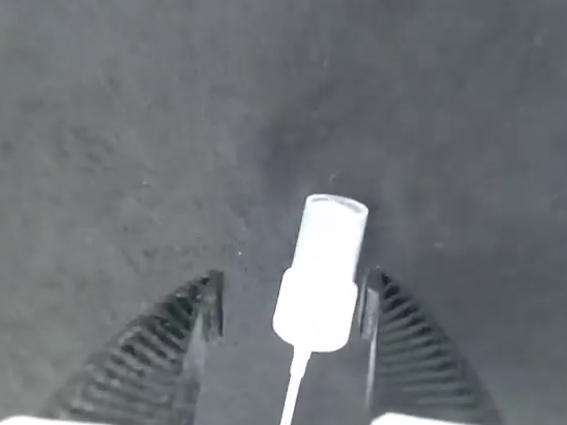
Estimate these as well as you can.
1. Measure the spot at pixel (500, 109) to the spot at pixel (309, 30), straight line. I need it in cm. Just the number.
5.8
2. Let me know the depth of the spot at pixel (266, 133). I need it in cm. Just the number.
14.0
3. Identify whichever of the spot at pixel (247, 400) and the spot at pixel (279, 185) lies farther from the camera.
spot at pixel (247, 400)
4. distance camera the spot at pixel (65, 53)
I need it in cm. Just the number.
13.3
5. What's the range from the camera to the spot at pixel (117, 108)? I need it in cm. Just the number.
13.8
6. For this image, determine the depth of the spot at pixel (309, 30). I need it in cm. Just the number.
13.0
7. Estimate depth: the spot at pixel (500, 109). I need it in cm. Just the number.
13.7
